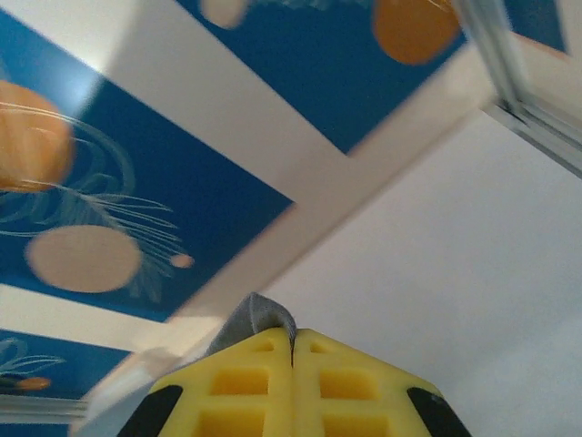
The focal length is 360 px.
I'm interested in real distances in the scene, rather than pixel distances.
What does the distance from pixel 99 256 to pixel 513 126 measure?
0.73 m

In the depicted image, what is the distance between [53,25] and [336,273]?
560mm

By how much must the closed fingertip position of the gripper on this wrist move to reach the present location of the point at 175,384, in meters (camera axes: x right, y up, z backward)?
(-0.022, 0.004, 0.030)

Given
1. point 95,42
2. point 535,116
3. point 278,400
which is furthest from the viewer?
point 535,116

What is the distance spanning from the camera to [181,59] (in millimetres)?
443

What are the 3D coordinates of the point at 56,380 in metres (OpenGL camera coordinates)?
(-0.543, -0.377, -0.826)

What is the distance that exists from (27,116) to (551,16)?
63.0 centimetres

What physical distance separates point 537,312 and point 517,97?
35.6 centimetres

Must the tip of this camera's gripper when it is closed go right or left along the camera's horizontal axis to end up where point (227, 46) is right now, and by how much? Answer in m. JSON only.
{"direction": "left", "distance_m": 0.079}

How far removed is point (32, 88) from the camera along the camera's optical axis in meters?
0.42

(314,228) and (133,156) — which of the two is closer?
(133,156)

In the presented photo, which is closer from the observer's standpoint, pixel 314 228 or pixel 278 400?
pixel 278 400

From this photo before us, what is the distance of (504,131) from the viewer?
581 mm

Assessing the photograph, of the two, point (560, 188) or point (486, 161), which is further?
point (486, 161)

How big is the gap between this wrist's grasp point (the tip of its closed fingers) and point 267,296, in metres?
0.71

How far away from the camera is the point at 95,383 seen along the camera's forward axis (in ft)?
2.89

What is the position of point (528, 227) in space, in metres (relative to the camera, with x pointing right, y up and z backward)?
(0.337, -0.012, -0.498)

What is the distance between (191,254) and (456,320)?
46.4 centimetres

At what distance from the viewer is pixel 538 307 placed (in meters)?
0.45

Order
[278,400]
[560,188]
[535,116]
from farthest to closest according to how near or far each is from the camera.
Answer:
[535,116], [560,188], [278,400]

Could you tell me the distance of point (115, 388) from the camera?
87.2 cm

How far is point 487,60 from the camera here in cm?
55.2

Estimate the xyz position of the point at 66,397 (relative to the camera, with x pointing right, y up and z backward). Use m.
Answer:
(-0.559, -0.449, -0.888)

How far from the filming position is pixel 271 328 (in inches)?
3.63

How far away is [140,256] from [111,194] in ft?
0.48

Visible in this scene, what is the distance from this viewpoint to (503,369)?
0.45 metres

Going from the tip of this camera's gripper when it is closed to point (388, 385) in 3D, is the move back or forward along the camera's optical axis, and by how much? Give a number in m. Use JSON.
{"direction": "back", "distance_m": 0.030}
